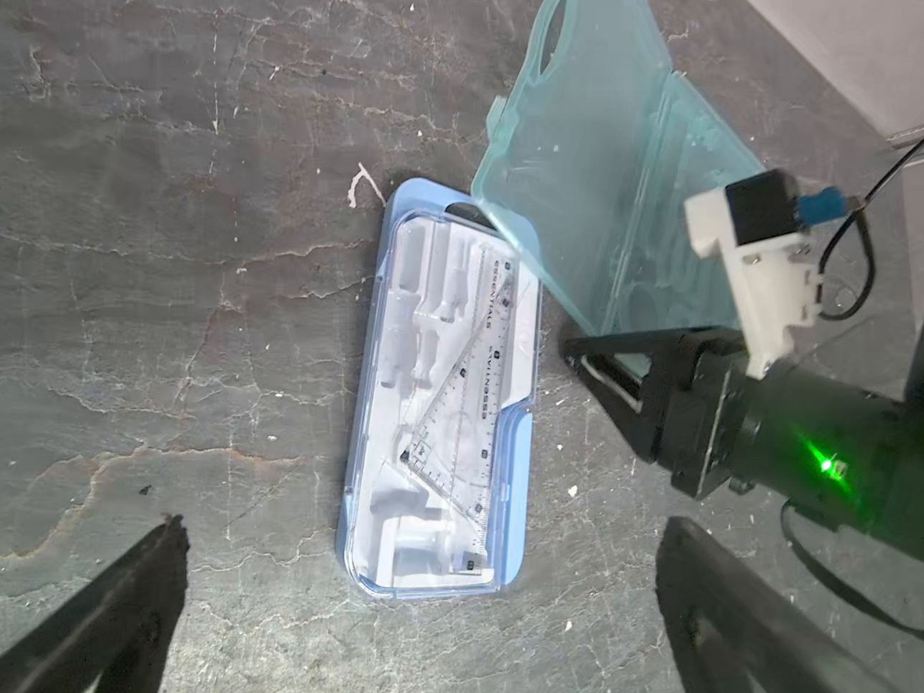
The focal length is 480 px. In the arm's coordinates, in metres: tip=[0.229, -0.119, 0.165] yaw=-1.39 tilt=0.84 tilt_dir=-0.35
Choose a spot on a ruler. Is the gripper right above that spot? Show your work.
Ruler: pixel (446, 454)
Spot straight below the gripper: (262, 466)
Gap right in the picture ≈ 0.089 m
Gap up in the picture ≈ 0.002 m
Picture right, in the arm's axes = (cos(yaw), sin(yaw)) = (cos(-1.39), sin(-1.39)) = (0.180, -0.984)
Picture up, in the arm's axes = (-sin(yaw), cos(yaw)) = (0.984, 0.180)
Move = gap right × picture right + gap up × picture up = 0.089 × (0.180, -0.984) + 0.002 × (0.984, 0.180) = (0.018, -0.087) m
Target = tip + move = (0.229, -0.119) + (0.018, -0.087) = (0.247, -0.206) m
Distance to move = √(0.018² + (-0.087)²) = 0.089 m
Lined up (within 0.02 m)? 0.089 ≥ 0.02, so no
